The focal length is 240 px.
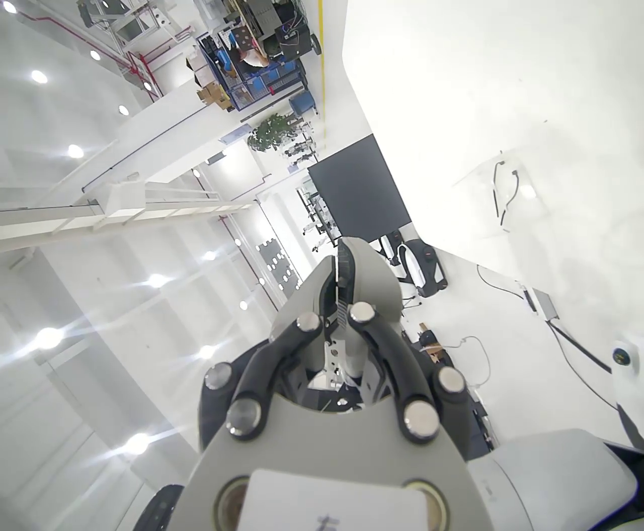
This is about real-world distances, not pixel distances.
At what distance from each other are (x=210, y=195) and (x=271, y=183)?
1.664 meters

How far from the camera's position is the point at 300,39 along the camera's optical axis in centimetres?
309.2

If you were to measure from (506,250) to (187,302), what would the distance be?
5.459 meters

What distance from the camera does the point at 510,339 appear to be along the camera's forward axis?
2053mm

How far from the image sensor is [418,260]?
2.768m

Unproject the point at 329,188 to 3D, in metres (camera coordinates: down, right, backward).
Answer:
(-0.545, -0.045, -1.915)

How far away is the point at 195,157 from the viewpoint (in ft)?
15.267

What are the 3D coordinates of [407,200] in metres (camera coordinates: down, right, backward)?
(-0.168, 0.216, -0.722)

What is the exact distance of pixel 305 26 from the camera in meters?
3.022

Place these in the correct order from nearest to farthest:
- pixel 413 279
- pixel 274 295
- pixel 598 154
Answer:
pixel 598 154
pixel 413 279
pixel 274 295

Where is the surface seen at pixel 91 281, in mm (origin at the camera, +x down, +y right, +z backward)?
(367, -3730, -3304)

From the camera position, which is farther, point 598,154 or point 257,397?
point 598,154

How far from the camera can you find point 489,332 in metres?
2.403

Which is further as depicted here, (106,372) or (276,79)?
(276,79)

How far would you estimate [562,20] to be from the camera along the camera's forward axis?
164 millimetres

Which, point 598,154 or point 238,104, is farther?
point 238,104

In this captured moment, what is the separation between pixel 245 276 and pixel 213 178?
2.831 meters

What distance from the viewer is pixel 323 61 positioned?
3333 mm

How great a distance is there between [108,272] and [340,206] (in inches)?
162.96

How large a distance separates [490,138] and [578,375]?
1.921m

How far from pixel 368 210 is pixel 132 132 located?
5149 mm

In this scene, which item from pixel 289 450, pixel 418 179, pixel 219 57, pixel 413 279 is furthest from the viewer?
pixel 219 57

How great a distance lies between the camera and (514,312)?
1848 millimetres
